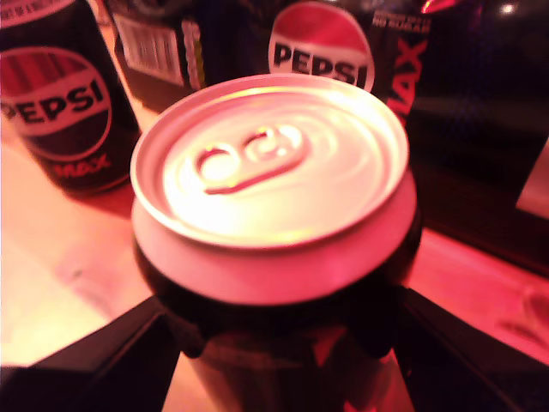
**Compute the depth of the surface at <64, 121> in camera coordinates.**
20.4 cm

**Could you figure out which of the surface at <12, 255> and the surface at <56, 396> is farther away?**
The surface at <12, 255>

**How far is the surface at <107, 235> from me, looking through this camera?**
22.1 cm

**Nearer to camera: the surface at <134, 297>, or the surface at <218, 139>?**
The surface at <218, 139>

**Estimate the distance that separates the surface at <56, 396> and the surface at <134, 297>.**
13.1 cm

**If I'm looking through this camera, how far away is the surface at <403, 220>?**
7.8 cm

**I'm wondering how far the surface at <218, 139> is from the surface at <64, 121>.**
15.4 cm

